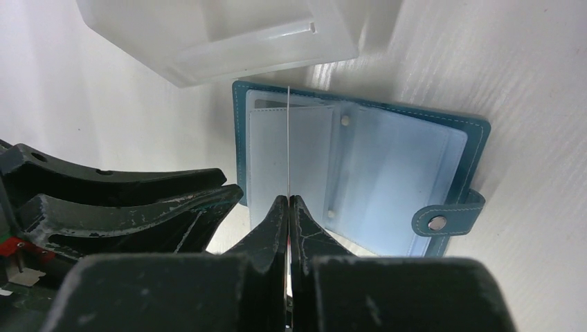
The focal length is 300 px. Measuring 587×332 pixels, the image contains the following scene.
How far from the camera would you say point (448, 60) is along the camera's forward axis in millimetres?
156

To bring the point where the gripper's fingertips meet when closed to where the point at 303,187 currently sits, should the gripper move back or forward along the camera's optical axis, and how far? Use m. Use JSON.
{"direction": "forward", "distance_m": 0.048}

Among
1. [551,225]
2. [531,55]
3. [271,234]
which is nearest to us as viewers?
[271,234]

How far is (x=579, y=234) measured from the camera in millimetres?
162

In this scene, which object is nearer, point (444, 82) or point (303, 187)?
point (444, 82)

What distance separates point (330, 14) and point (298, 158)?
82 millimetres

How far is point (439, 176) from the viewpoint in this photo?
0.169 metres

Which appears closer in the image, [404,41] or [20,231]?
[20,231]

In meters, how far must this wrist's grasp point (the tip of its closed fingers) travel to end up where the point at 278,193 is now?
0.047

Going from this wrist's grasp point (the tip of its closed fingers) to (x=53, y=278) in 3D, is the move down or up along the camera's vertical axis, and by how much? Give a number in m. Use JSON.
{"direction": "down", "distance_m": 0.031}

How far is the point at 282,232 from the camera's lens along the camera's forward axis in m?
0.096

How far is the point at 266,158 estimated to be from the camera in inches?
7.26

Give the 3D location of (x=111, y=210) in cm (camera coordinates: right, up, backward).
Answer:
(-8.8, -2.1, -14.4)

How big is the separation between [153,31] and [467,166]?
0.615ft

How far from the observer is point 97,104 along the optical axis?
0.961 ft

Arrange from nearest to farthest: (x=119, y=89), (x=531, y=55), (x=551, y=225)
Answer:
(x=531, y=55)
(x=551, y=225)
(x=119, y=89)

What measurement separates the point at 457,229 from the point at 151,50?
19.7 centimetres

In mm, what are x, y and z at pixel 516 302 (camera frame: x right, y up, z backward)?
(145, -88, -192)

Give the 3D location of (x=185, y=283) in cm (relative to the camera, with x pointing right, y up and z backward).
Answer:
(-1.2, -1.3, -3.2)

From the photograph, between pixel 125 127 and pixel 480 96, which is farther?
pixel 125 127

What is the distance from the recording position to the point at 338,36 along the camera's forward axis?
0.135m

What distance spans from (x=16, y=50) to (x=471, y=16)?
0.417 meters

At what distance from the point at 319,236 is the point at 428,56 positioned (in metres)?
0.123

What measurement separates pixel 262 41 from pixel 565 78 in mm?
145

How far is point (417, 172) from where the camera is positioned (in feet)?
0.573

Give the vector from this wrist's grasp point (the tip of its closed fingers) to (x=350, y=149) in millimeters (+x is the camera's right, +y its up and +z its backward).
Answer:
(38, 28, -39)

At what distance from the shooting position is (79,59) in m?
0.278
